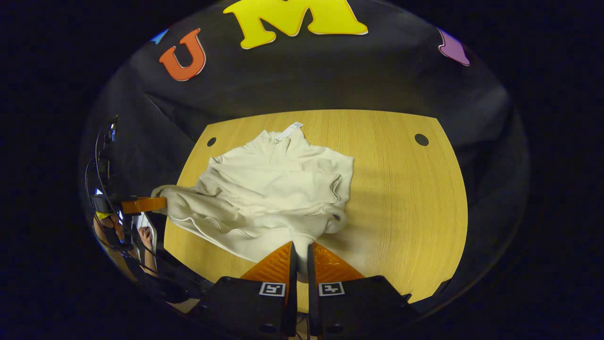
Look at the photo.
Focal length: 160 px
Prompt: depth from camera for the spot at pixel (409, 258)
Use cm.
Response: about 24.6 cm

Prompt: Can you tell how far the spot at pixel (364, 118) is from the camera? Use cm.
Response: about 49.1 cm

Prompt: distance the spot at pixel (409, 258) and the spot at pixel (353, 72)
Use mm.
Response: about 607 mm

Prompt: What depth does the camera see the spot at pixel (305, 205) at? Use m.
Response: about 0.356 m

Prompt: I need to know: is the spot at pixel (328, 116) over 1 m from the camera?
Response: no

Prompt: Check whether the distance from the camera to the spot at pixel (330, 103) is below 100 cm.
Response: yes

